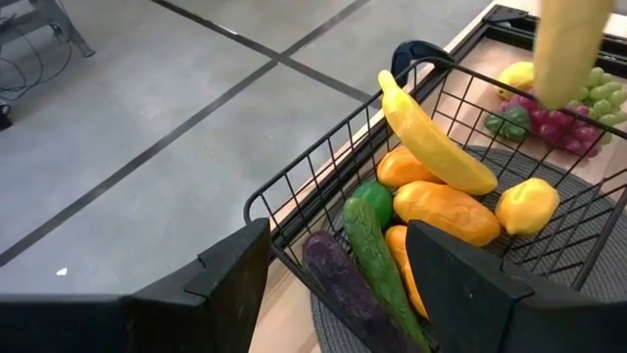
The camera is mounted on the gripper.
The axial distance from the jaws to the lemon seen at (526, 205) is 7.3 inches.
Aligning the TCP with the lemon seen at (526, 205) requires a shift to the right.
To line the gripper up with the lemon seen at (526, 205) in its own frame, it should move 7.7 inches to the right and 2.9 inches down.
